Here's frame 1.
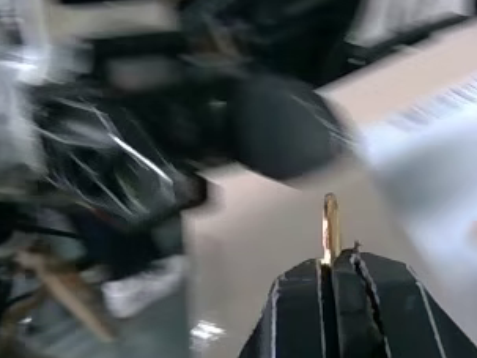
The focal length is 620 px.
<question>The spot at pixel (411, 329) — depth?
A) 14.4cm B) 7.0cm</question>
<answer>B</answer>
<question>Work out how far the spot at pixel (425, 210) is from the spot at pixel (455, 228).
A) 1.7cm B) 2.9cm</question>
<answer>A</answer>
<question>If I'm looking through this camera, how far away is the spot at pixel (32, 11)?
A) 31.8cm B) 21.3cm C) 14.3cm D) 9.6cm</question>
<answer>B</answer>
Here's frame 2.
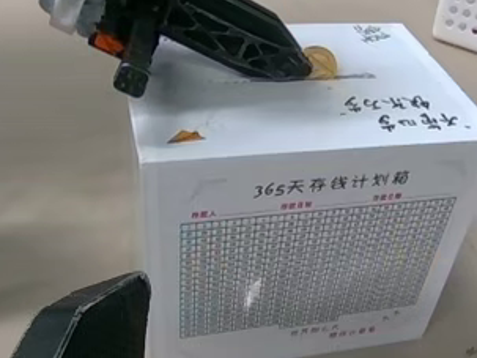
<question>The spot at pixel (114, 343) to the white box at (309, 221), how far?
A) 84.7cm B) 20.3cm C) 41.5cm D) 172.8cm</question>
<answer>B</answer>
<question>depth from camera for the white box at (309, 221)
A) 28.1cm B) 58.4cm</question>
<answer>A</answer>
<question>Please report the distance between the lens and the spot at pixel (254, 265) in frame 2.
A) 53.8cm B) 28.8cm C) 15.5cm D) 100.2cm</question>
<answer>B</answer>
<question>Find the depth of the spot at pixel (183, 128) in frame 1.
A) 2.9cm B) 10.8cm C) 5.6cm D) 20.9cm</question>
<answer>D</answer>
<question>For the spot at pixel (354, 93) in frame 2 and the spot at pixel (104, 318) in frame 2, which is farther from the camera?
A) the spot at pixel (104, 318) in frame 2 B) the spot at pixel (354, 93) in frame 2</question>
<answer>B</answer>
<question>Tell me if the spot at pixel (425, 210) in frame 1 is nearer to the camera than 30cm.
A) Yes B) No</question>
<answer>A</answer>
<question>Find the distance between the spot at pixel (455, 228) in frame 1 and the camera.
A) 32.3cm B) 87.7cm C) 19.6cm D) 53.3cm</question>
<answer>C</answer>
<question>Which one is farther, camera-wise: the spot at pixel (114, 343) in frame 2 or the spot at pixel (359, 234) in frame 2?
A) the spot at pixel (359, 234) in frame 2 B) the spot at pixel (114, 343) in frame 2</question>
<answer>A</answer>
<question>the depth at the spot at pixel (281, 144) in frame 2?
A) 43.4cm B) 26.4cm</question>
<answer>B</answer>
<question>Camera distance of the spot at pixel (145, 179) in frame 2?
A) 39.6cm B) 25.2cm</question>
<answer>B</answer>
